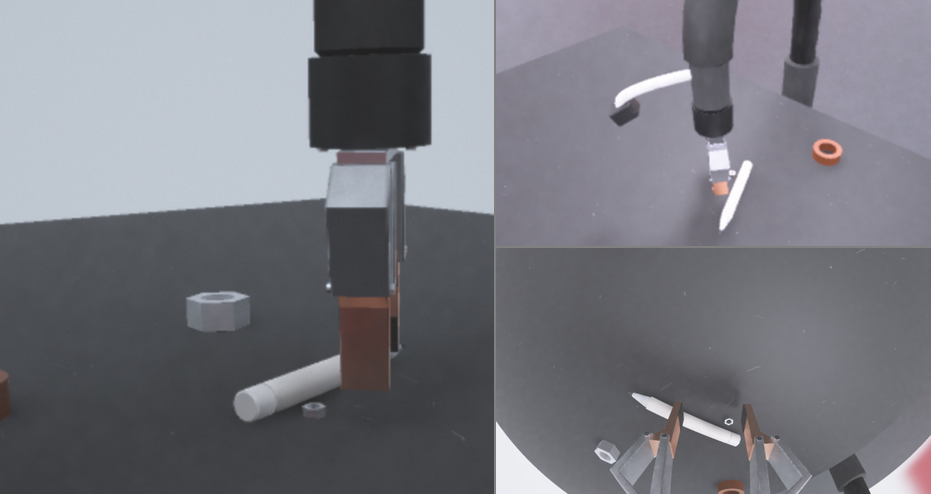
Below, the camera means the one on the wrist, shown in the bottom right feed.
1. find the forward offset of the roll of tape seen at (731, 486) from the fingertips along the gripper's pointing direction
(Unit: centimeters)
0.6cm
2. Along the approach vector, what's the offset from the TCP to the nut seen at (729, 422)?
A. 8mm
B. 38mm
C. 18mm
C. 18mm
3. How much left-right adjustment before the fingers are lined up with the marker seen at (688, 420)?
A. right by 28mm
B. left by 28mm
B. left by 28mm
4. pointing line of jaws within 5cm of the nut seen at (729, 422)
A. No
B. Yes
B. Yes
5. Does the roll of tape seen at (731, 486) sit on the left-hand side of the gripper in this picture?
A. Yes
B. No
B. No
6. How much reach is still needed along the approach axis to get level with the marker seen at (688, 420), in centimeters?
0.8cm
